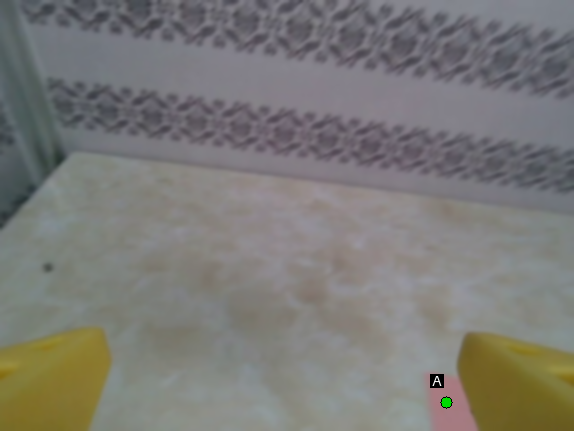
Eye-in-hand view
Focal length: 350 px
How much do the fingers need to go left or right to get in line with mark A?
Right by 142 mm.
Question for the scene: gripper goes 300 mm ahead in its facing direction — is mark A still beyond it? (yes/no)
No.
